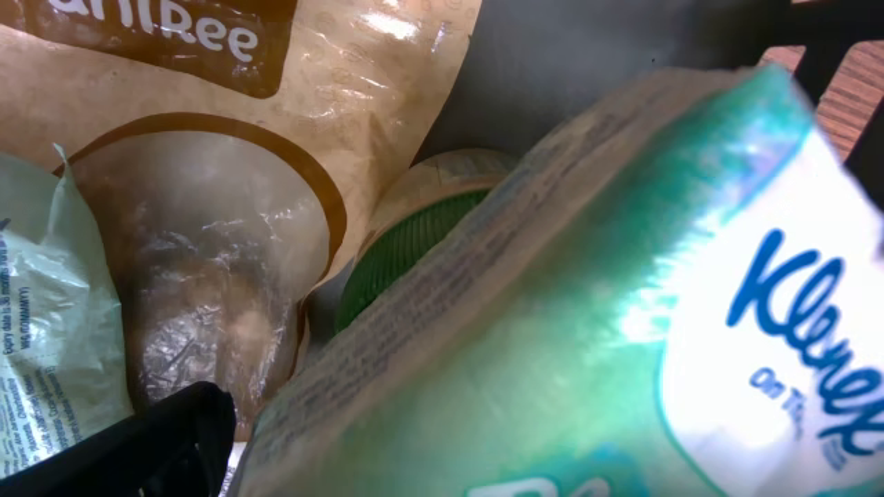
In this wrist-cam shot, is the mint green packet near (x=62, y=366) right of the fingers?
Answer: No.
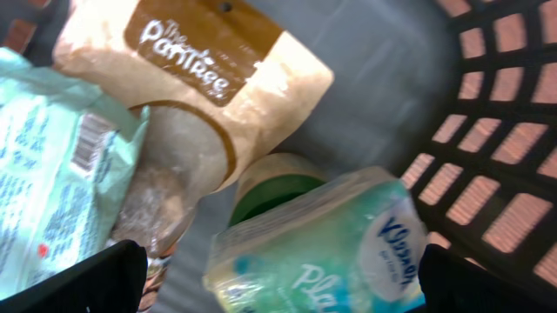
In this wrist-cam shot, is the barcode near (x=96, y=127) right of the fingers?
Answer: No.
